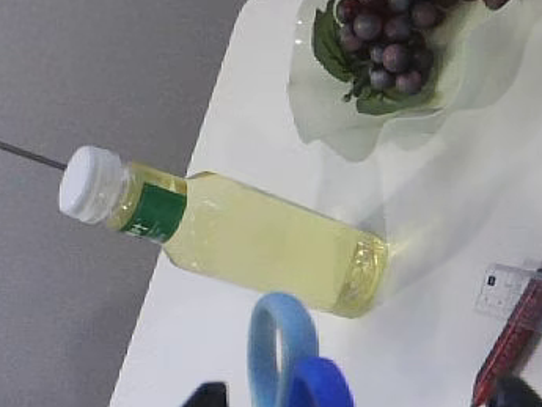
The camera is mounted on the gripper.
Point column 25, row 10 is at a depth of 1093 millimeters.
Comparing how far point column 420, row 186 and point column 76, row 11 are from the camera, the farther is point column 76, row 11.
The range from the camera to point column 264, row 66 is 762 millimeters.
